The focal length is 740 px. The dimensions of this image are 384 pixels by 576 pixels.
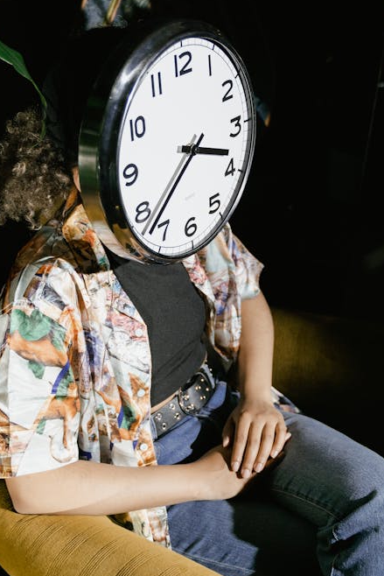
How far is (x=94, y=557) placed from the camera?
1072 millimetres

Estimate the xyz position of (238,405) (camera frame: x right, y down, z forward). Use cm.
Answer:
(9, 22, 138)

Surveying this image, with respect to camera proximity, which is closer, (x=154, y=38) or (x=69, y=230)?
(x=154, y=38)

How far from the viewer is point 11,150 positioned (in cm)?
112

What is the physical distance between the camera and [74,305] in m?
1.10

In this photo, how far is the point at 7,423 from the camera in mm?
1050

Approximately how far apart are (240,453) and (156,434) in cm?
16

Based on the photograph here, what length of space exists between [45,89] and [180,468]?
0.63 meters

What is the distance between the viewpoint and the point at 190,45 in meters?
0.95

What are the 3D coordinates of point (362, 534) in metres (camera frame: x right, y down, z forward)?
(0.27, 0.39, 1.18)

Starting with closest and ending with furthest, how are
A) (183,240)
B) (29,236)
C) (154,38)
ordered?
(154,38) → (183,240) → (29,236)

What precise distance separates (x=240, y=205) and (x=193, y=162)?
1.50 meters

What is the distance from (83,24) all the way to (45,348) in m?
0.76

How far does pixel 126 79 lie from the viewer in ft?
2.87

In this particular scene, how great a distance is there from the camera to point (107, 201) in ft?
3.01

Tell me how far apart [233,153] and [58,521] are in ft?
2.00

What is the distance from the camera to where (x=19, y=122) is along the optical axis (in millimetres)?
1111

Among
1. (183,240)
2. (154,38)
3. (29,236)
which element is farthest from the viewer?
(29,236)

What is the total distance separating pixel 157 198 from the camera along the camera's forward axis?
98 centimetres

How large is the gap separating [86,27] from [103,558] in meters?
1.02

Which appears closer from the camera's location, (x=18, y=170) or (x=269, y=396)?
(x=18, y=170)

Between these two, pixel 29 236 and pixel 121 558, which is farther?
pixel 29 236

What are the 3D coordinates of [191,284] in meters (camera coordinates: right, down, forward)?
(0.00, -0.01, 1.37)
